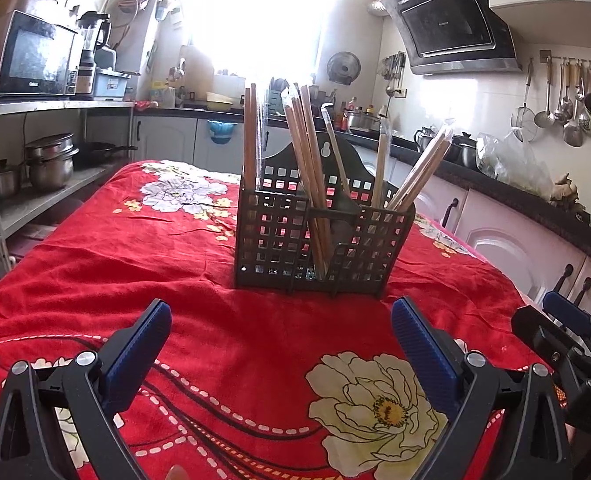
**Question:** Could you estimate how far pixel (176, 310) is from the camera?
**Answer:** ~8.5 in.

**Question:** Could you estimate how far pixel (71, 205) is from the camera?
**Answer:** ~37.6 in.

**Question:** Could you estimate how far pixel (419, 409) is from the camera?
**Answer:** ~6.5 in.

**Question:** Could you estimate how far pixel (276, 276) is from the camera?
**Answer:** ~10.8 in.

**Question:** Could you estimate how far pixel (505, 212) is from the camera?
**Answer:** ~19.6 in.

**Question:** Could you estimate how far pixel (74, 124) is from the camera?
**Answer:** ~44.8 in.

